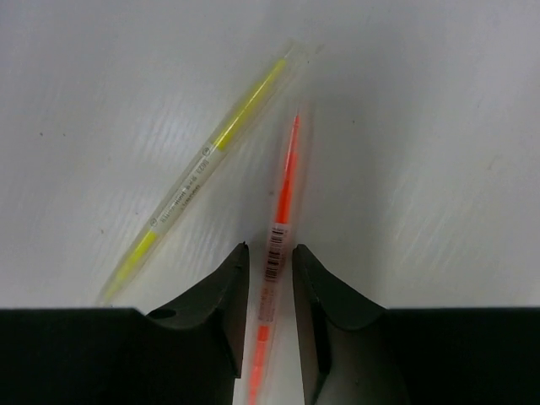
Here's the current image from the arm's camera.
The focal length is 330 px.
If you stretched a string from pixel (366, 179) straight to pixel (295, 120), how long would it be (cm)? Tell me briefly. Pixel (366, 179) and pixel (295, 120) sit about 3.9 cm from each other.
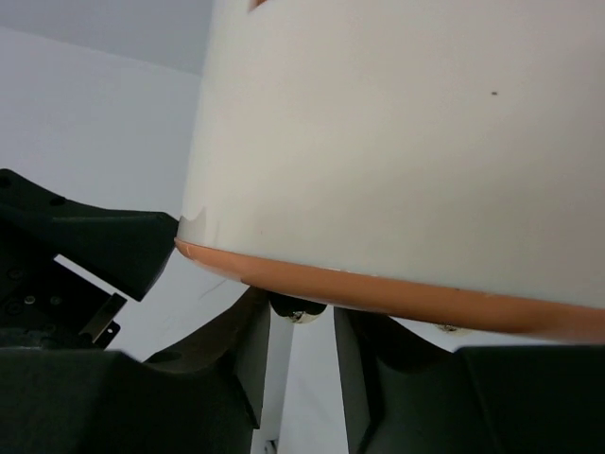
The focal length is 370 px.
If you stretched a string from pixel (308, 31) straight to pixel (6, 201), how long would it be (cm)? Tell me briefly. Pixel (308, 31) and pixel (6, 201) sit about 19.3 cm from each other.
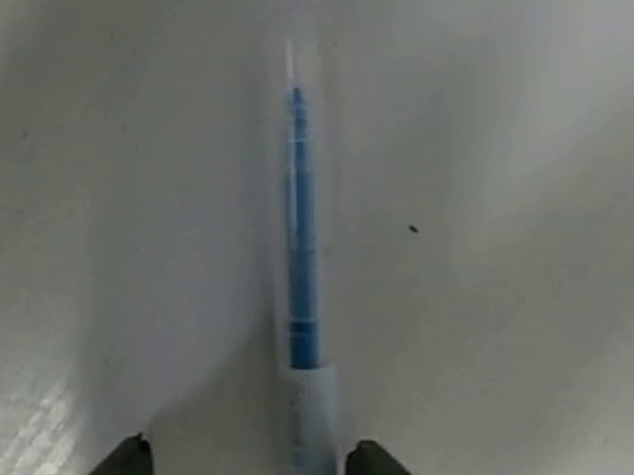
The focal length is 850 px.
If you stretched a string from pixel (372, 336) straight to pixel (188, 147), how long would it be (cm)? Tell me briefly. Pixel (372, 336) and pixel (188, 147) sit about 4.5 cm from each other.
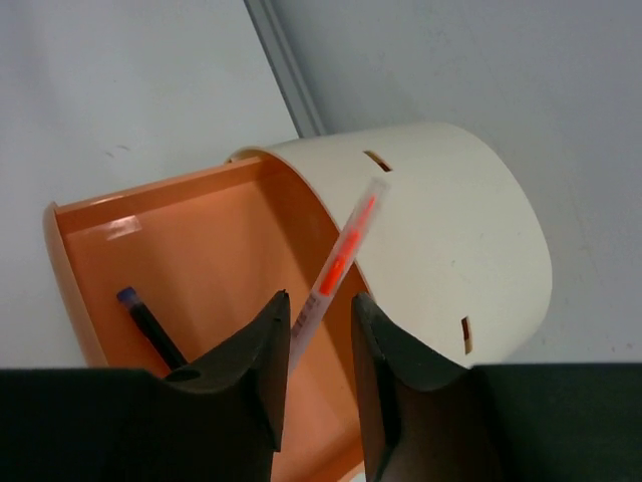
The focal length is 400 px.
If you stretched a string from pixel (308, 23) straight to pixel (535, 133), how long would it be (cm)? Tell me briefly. Pixel (308, 23) and pixel (535, 133) sit about 38.4 cm from each other.
